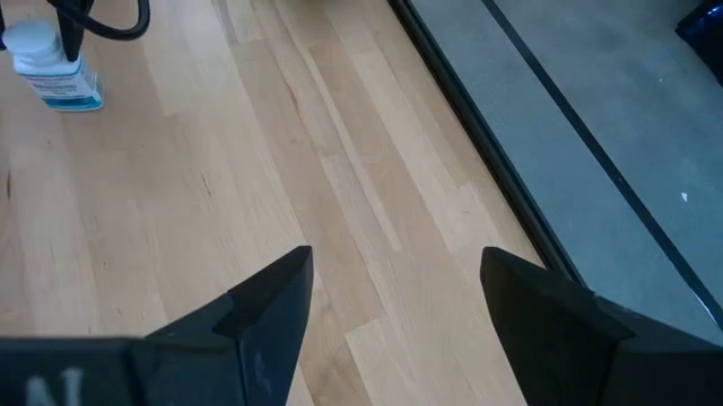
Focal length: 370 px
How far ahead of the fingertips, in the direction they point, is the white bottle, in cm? Around 25.1 cm to go.
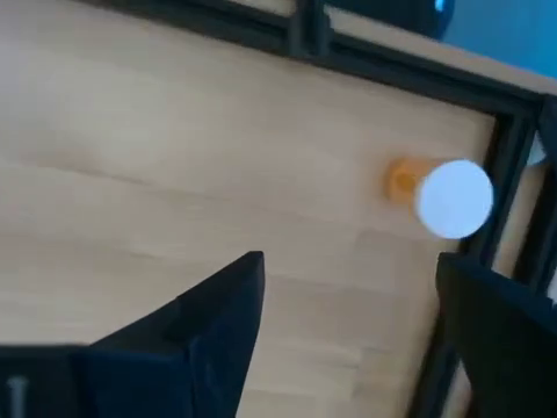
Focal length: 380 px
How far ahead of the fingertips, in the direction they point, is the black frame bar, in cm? Around 14.1 cm to go.
